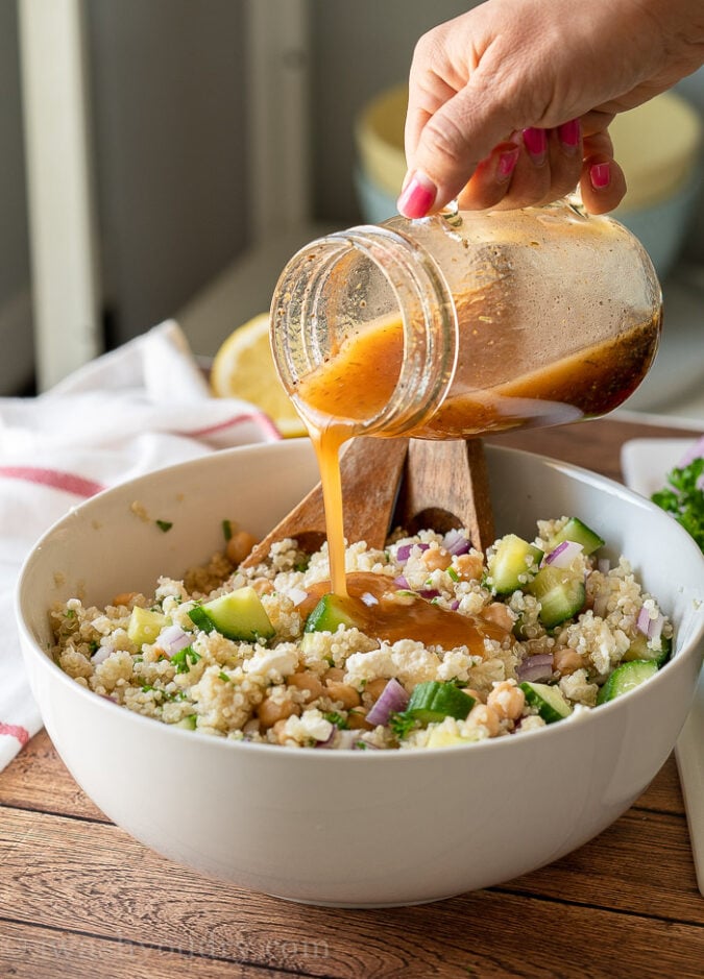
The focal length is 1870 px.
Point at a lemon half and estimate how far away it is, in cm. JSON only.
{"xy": [255, 375], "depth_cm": 85.7}
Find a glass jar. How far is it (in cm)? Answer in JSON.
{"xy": [465, 323], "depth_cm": 58.9}
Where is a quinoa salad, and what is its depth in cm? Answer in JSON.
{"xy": [359, 675], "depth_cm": 55.2}
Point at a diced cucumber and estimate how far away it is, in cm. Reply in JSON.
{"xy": [235, 616], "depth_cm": 57.9}
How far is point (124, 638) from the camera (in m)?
0.588
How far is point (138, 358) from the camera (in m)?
0.879
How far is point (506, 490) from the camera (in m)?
0.674
